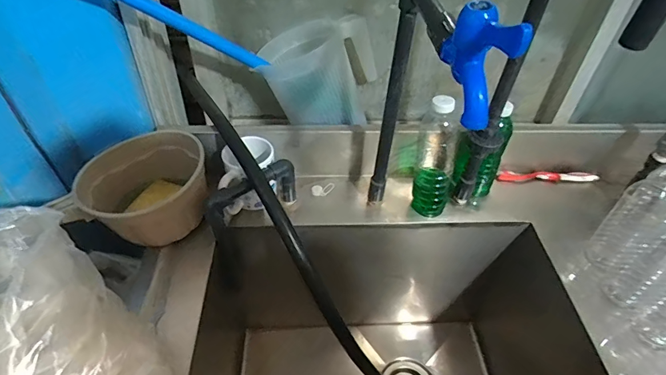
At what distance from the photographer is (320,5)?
2.179 ft

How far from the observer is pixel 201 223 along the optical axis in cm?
62.7

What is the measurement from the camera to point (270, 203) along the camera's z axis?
0.57 meters

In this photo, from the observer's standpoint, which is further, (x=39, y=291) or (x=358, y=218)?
(x=358, y=218)

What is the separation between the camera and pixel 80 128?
0.64 metres

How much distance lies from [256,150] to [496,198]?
42.5 cm

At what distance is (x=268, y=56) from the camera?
2.376 ft

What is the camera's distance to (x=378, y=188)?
0.66 metres

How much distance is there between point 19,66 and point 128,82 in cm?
13.8

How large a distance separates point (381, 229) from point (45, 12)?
574mm

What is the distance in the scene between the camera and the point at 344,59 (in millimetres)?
646

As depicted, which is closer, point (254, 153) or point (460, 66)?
point (460, 66)

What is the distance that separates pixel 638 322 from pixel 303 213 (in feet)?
1.67

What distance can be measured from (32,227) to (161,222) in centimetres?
15.3

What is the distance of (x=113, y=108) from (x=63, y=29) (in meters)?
0.13

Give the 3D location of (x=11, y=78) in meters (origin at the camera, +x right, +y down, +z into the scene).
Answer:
(-0.459, -0.155, 0.570)

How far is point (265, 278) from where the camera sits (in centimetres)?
86.4

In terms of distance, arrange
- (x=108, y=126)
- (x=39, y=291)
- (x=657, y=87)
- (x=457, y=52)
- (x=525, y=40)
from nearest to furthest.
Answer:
(x=525, y=40), (x=457, y=52), (x=39, y=291), (x=108, y=126), (x=657, y=87)

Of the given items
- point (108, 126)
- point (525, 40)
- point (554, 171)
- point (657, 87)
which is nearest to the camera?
point (525, 40)

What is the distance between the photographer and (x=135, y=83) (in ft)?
2.08

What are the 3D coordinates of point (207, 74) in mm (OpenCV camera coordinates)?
(-229, -207, 730)

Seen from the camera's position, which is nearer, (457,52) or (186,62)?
(457,52)

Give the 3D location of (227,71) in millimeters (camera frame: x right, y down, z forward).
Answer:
(-195, -215, 737)
